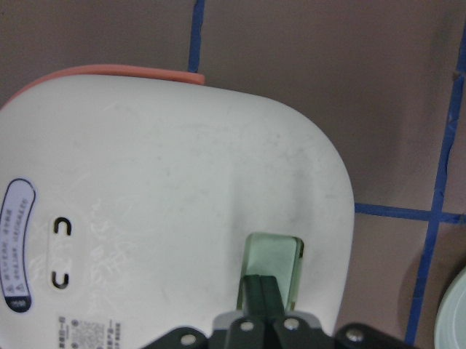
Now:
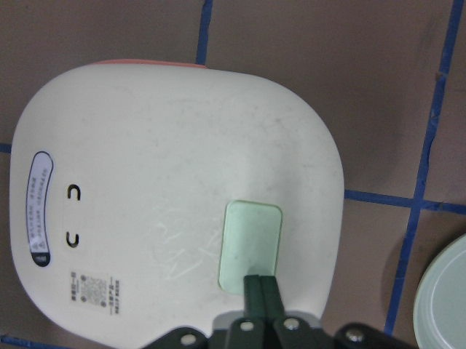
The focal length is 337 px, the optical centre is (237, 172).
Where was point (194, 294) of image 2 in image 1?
out of view
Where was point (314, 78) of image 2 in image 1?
[319, 82]
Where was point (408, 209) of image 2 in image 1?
[426, 223]
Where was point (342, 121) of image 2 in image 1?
[351, 127]
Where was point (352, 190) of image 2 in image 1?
[363, 204]
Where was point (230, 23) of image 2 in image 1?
[225, 24]
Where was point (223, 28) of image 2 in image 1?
[218, 30]
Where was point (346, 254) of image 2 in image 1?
[359, 273]
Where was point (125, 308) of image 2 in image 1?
out of view
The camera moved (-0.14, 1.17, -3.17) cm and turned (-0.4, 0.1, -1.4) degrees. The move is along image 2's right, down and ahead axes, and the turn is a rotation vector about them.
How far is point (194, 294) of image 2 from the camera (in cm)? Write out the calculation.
Same point in image 1: out of view, so can't triangulate
Depth ≈ 18.6 cm
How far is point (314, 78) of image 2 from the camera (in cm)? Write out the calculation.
Same point in image 1: (319, 82)
Lens distortion: small
With the camera's turn undone = (319, 82) rotated by (0.4, -0.1, 1.4) degrees = (321, 82)
Shift in x = 321 - 314 = 7 px, too small to triangulate
Depth ≈ 34.6 cm
